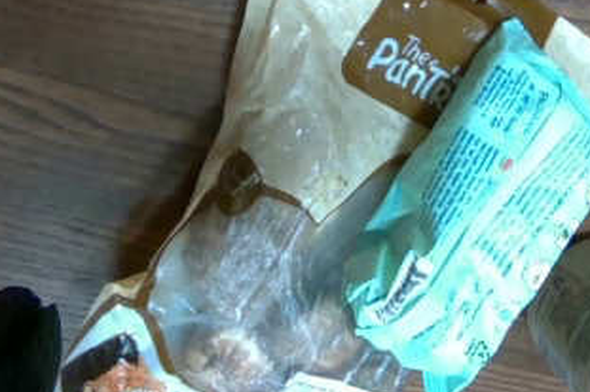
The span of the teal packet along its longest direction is 11.6 centimeters.
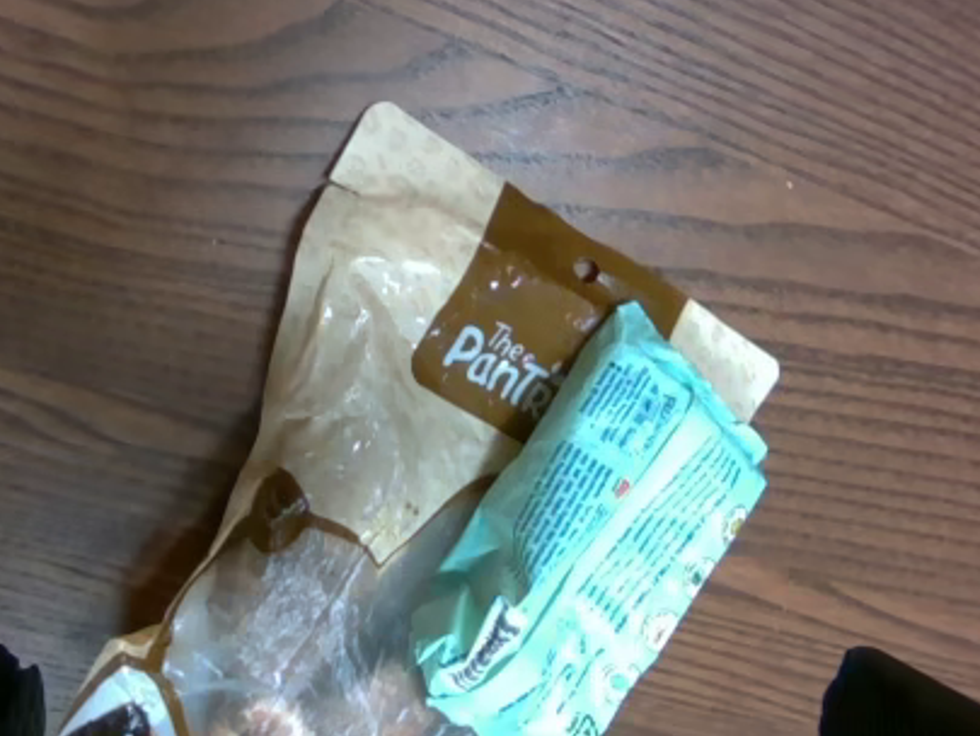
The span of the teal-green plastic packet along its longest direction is 11.7 centimeters.
